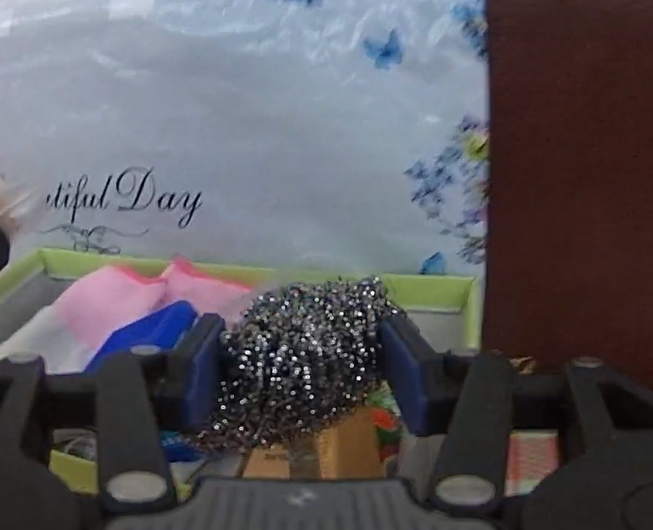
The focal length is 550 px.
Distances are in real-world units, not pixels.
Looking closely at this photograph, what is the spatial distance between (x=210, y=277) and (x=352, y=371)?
0.189 m

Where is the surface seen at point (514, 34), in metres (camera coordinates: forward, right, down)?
(0.244, 0.093, -0.109)

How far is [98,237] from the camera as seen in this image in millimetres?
333

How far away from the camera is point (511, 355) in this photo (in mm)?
315

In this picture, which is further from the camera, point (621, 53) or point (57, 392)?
point (621, 53)

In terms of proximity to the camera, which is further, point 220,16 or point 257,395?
point 220,16

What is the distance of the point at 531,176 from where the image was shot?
0.887 ft

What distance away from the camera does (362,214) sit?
29.4 cm

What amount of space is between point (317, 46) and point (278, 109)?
38 mm

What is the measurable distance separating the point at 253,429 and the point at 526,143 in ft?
0.671

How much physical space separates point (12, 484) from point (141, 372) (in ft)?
0.121

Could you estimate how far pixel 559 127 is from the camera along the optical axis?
258mm

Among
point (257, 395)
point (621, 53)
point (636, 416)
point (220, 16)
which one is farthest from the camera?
point (220, 16)

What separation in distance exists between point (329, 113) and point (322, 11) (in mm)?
52

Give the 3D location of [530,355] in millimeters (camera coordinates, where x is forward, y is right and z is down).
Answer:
(313, 120, 55)

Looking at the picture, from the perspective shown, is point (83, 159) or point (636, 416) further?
point (83, 159)

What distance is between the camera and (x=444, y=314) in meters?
0.297

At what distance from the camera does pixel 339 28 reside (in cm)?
25.7

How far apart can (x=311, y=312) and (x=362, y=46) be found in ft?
0.557

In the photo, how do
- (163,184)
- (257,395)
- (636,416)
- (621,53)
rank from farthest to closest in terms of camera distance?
(163,184) > (621,53) > (257,395) > (636,416)

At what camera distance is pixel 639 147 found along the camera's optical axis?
25.3 cm

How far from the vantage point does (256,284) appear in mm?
310

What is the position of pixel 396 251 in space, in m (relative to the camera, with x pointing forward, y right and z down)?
(0.298, 0.037, -0.007)
